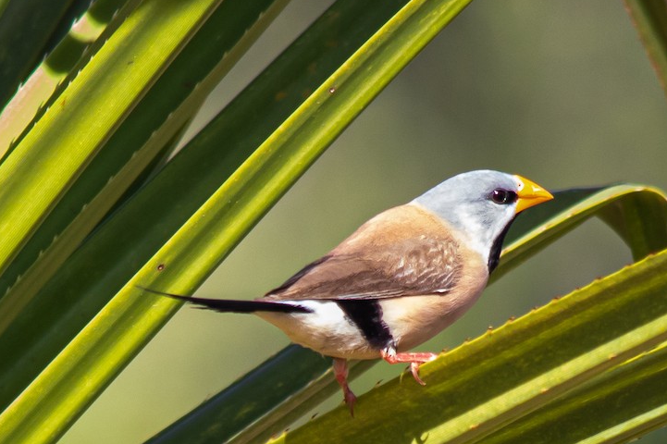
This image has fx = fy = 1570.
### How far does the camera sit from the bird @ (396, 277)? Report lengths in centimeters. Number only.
52.8

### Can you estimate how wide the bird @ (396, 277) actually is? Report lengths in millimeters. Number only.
51

